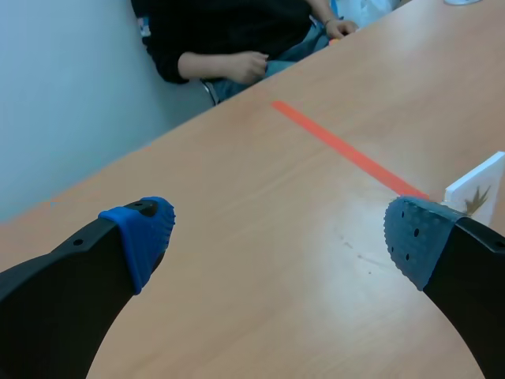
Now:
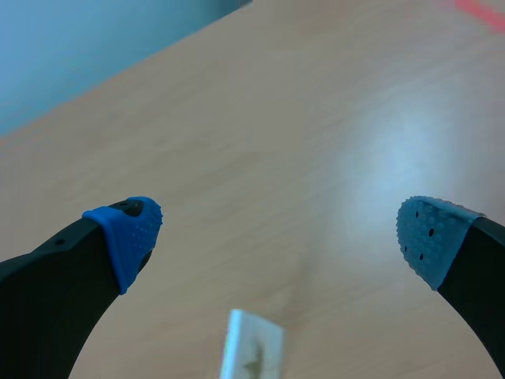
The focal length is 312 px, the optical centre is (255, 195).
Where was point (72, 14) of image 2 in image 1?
[44, 134]
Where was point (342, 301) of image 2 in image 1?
[200, 359]
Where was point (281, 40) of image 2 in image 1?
[191, 150]
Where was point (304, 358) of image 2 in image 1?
out of view
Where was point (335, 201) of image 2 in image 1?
[208, 276]
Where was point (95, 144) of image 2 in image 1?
[36, 241]
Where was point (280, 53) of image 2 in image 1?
[189, 159]
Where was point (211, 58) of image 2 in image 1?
[139, 166]
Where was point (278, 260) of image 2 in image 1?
[157, 328]
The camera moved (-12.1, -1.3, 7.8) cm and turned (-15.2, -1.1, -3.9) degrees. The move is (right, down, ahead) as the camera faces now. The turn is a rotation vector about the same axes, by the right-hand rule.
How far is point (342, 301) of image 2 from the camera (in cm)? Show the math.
Match in image 1: (200, 359)
Lens distortion: small
With the camera's turn undone = (200, 359) rotated by (15.2, 1.1, 3.9) degrees = (204, 261)
Disparity in x = 204 − 342 = -138 px
Pixels from centre = 204 − 255 = -51 px
Depth = (focal length × move right − pixels from centre × move ahead) / disparity = (312 × (-12.1) − (-51) × 7.8) / (-138) = (-3775.2 − (-397.8)) / (-138) = -3377.4 / (-138) = 24.5 cm
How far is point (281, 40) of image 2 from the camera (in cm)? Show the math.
Match in image 1: (191, 150)
Lens distortion: small
With the camera's turn undone = (191, 150) rotated by (15.2, 1.1, 3.9) degrees = (199, 56)
Disparity in x = 199 − 281 = -82 px
Pixels from centre = 199 − 255 = -56 px
Depth = (focal length × move right − pixels from centre × move ahead) / disparity = (312 × (-12.1) − (-56) × 7.8) / (-82) = (-3775.2 − (-436.8)) / (-82) = -3338.4 / (-82) = 40.7 cm
